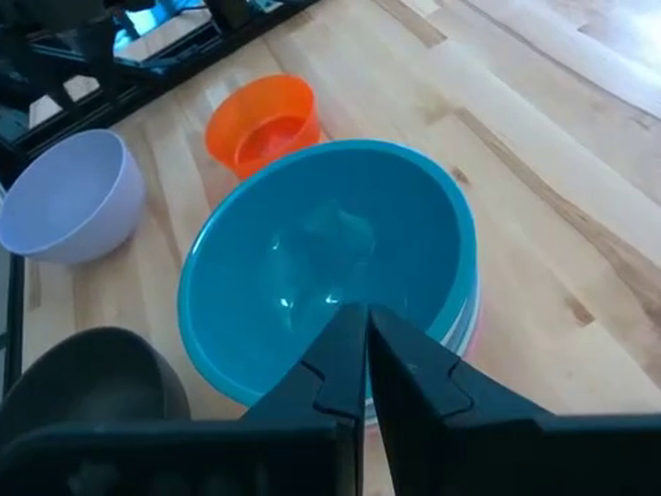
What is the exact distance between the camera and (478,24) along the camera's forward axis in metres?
0.470

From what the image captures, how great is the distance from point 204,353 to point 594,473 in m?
0.203

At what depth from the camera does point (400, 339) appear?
86mm

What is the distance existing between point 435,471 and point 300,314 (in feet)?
0.758

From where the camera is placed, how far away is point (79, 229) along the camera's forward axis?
0.393 m

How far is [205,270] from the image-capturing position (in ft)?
0.821

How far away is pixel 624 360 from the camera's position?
10.64 inches

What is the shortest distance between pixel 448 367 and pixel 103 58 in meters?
0.475

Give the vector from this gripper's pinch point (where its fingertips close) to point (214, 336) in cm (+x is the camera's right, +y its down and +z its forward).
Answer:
(-7.2, 2.8, 12.6)

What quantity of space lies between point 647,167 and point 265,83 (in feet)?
1.170

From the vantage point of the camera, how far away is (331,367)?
0.238ft

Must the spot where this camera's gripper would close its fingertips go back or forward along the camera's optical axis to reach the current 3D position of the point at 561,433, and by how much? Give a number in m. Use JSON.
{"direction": "back", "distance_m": 0.072}

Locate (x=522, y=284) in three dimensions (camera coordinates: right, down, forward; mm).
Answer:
(135, 26, 315)

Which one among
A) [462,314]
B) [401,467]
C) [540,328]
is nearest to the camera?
[401,467]

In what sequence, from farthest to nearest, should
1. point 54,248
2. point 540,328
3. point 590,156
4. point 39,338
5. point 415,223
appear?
point 39,338
point 54,248
point 590,156
point 540,328
point 415,223

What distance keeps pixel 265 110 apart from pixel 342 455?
0.488m

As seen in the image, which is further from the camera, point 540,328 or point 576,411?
point 540,328

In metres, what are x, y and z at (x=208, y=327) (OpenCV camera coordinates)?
(-0.064, 0.041, 0.235)

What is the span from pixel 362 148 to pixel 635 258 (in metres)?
0.202

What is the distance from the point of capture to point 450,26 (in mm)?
483

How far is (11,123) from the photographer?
624 mm

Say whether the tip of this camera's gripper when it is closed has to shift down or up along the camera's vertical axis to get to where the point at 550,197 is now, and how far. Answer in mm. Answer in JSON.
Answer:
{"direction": "up", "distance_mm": 57}

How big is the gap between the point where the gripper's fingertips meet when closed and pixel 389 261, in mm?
171

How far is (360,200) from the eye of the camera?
0.900ft

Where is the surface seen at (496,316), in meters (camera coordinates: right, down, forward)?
(0.115, 0.047, 0.310)

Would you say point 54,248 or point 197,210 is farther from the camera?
point 197,210

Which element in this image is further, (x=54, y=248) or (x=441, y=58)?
(x=441, y=58)
